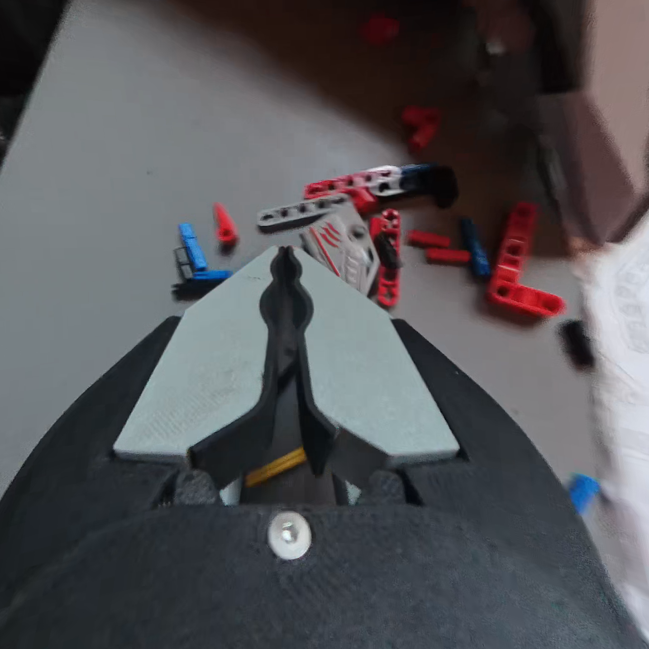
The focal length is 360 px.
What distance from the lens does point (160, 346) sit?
0.274ft

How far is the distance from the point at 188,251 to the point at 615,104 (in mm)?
149

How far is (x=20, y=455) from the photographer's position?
0.489 feet

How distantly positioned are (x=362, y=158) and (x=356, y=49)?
0.058 meters

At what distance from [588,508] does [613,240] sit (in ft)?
0.294

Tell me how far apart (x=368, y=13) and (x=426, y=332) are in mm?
154

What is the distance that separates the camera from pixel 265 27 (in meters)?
0.167

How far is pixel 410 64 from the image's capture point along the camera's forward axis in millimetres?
158

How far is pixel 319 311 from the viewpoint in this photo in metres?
0.099

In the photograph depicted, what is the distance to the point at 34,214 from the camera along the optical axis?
0.165 m

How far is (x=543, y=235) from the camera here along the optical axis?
14.4 cm

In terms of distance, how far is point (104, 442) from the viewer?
0.064 metres

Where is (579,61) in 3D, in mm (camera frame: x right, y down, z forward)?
(63, -66, 91)

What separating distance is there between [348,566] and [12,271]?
199 mm

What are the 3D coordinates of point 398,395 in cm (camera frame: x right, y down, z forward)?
(1.5, 1.4, 7.9)

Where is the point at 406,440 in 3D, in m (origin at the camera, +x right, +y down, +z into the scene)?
(0.014, 0.020, 0.071)

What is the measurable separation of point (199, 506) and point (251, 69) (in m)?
0.189

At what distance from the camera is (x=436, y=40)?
158mm
